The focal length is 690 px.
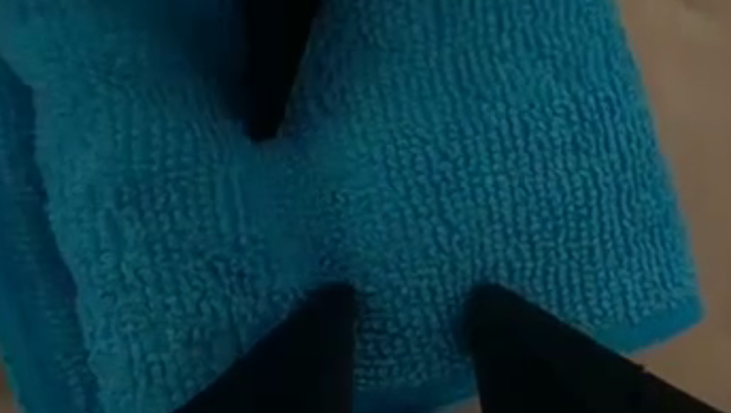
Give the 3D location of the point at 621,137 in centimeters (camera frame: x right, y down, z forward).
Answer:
(4.4, -1.2, 11.9)

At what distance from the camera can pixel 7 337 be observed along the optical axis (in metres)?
0.10

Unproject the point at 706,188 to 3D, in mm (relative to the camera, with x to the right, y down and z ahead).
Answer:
(71, -4, 143)

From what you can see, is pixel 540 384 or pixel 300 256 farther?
pixel 300 256

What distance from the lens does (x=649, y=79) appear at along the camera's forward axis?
0.472 ft

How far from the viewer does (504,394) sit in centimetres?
8.8

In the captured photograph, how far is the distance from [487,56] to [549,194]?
0.03 m

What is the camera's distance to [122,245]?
0.10 meters

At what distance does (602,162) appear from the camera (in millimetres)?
118

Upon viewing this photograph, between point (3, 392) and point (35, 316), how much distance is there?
0.044 ft

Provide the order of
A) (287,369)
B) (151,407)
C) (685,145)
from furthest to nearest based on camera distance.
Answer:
1. (685,145)
2. (151,407)
3. (287,369)

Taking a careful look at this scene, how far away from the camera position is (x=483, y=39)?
0.12m

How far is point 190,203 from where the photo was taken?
10.1 centimetres

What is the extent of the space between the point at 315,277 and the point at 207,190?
0.85 inches

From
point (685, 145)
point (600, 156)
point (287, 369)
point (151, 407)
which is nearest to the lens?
point (287, 369)

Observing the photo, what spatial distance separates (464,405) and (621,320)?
0.100 feet

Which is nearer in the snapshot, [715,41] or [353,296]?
[353,296]

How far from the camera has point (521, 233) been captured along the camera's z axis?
0.12m

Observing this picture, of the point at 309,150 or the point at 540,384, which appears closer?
the point at 540,384

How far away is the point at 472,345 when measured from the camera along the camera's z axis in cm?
10.3

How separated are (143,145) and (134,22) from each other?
19 mm

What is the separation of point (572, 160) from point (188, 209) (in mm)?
64

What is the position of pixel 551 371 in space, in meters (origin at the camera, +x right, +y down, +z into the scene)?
(0.020, 0.018, 0.075)
